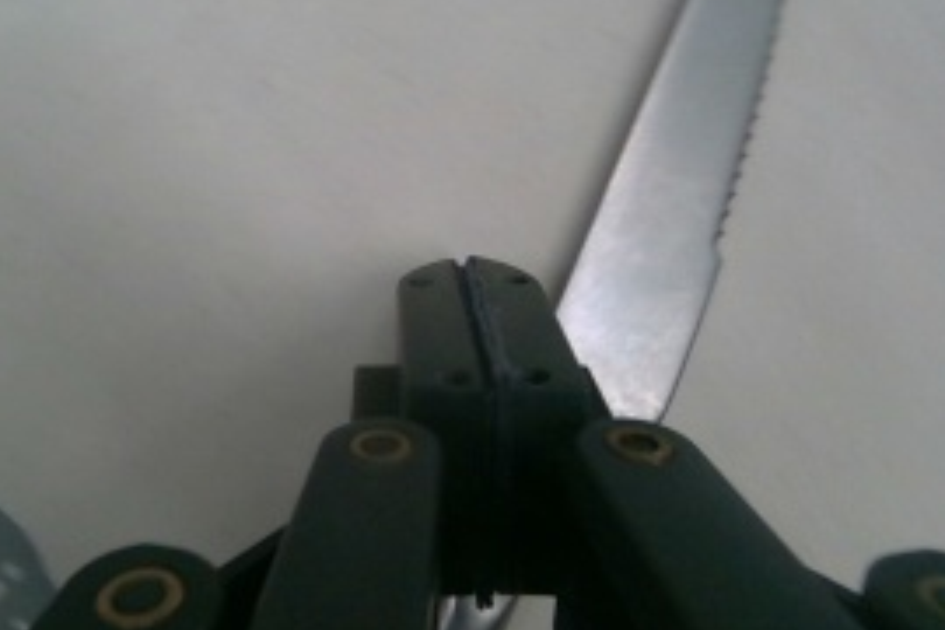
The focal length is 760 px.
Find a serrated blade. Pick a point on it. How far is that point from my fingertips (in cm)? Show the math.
Where the fingertips would meet: pixel (451, 323), depth ~ 11.2 cm
Serrated blade: pixel (642, 281), depth ~ 11.4 cm
Ahead = object depth - fingertip depth = 11.4 - 11.2 = 0.2 cm
Right of the fingertips ~ 2.9 cm
Down from the fingertips ~ -0.6 cm
Total distance = sqrt(ahead**2 + right**2 + down**2) = sqrt(0.2**2 + 2.9**2 + (-0.6)**2) = 3.0 cm
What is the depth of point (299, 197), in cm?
11.2
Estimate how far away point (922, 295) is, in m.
0.115
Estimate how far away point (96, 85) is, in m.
0.112
